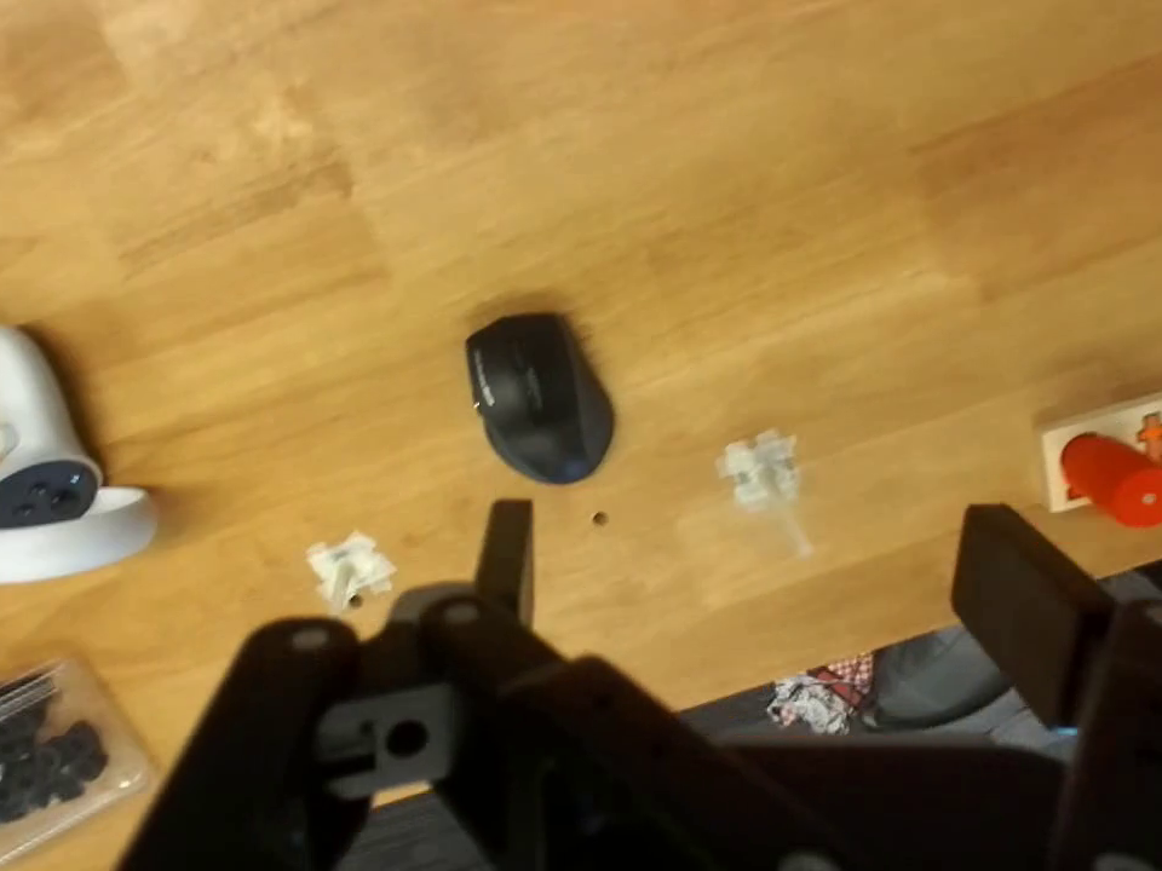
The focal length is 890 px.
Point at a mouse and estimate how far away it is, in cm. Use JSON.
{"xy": [540, 399], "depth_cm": 46.5}
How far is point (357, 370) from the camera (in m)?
0.492
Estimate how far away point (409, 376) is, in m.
0.495
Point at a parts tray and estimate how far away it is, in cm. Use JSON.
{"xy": [122, 760], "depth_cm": 56.9}
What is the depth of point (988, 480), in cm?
52.6
